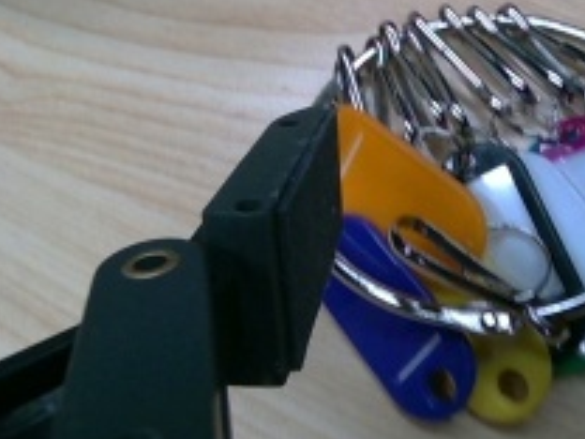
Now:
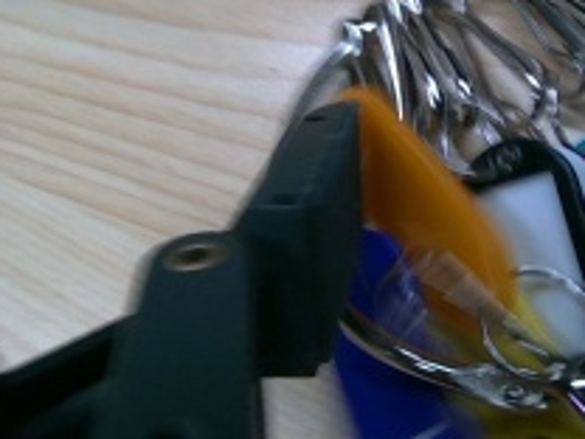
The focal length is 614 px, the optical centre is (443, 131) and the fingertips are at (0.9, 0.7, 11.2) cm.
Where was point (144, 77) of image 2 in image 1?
[181, 96]
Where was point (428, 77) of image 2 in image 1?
[408, 93]
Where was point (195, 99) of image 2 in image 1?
[223, 113]
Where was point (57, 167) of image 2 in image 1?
[111, 167]
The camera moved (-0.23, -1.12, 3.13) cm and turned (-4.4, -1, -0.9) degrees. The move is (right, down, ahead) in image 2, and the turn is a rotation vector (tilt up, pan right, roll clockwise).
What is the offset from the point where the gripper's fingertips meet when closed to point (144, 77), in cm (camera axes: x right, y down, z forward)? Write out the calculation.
In image 1: (181, 96)
Lens distortion: small
With the camera's turn undone = (181, 96) rotated by (4.4, 1, 0.9) degrees = (193, 45)
Parallax in x = 193 − 144 = 49 px
Pixels from centre = 193 − 443 = -250 px
Depth = (focal length × move right − pixels from centre × move ahead) ÷ parallax = (614 × (-0.23) − (-250) × 3.13) ÷ 49 = (-141.22 − (-782.5)) ÷ 49 = 641.28 ÷ 49 = 13.1 cm
Right of the camera = (x − centre x) × depth ÷ focal length = (144 − 443) × 13.1 ÷ 614 = -6.4 cm
Down from the camera = (y − centre y) × depth ÷ focal length = (77 − 131) × 13.1 ÷ 614 = -1.2 cm
From the fingertips = (right, down, depth) − fingertips = (-6.4, -1.2, 13.1) − (0.9, 0.7, 11.2) = (-7.3, -1.9, 1.9) cm
Is that point where the fingertips would close? no
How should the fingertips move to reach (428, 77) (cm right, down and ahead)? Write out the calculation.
In image 1: (408, 93)
Lens distortion: small
With the camera's turn undone = (408, 93) rotated by (4.4, 1, 0.9) degrees = (419, 45)
Parallax in y = 45 − 77 = -32 px
Pixels from centre = 45 − 131 = -86 px
Depth = (focal length × move down − pixels from centre × move ahead) ÷ parallax = (614 × (-1.12) − (-86) × 3.13) ÷ (-32) = (-687.68 − (-269.18)) ÷ (-32) = -418.5 ÷ (-32) = 13.1 cm
Right of the camera = (x − centre x) × depth ÷ focal length = (428 − 443) × 13.1 ÷ 614 = -0.3 cm
Down from the camera = (y − centre y) × depth ÷ focal length = (77 − 131) × 13.1 ÷ 614 = -1.2 cm
From the fingertips = (right, down, depth) − fingertips = (-0.3, -1.2, 13.1) − (0.9, 0.7, 11.2) = (-1.2, -1.9, 1.9) cm
Is that point where the fingertips would close? no
